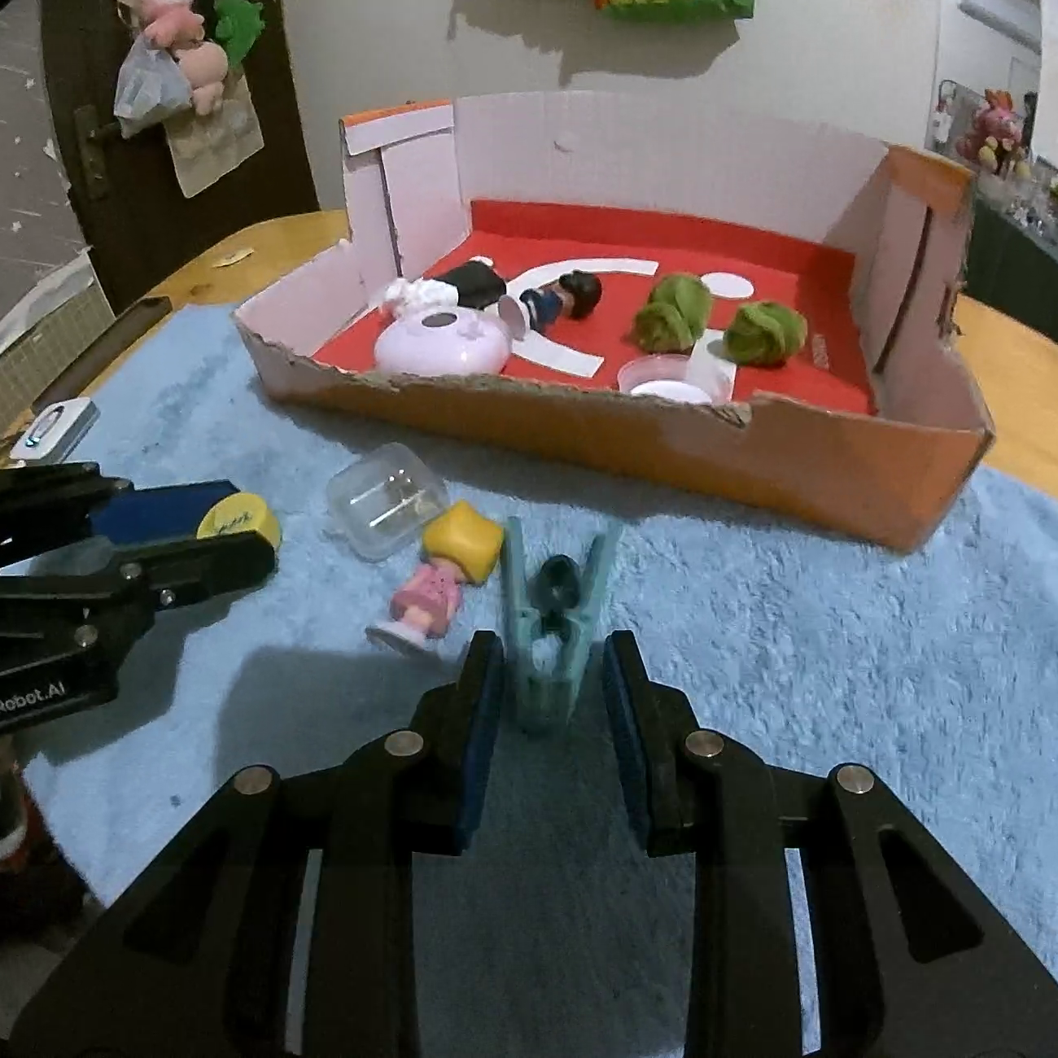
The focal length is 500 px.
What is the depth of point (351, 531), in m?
0.144
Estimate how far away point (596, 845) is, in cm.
10.0
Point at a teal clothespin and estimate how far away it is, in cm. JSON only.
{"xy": [560, 601], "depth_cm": 12.6}
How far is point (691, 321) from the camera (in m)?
0.178
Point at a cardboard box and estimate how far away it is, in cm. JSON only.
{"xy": [880, 479], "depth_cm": 11.1}
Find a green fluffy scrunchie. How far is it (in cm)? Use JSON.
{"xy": [767, 332], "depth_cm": 16.5}
